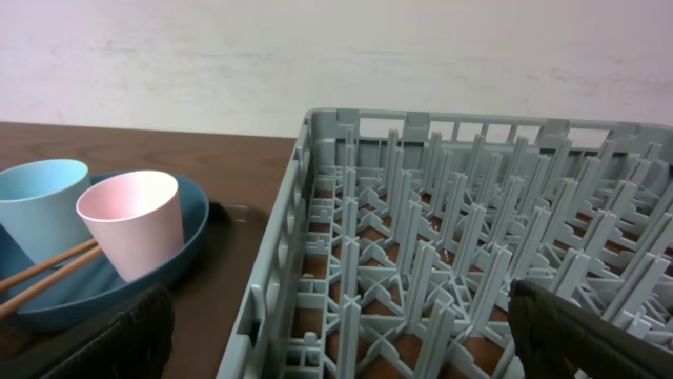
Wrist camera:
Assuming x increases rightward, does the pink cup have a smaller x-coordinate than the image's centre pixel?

yes

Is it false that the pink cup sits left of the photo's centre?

no

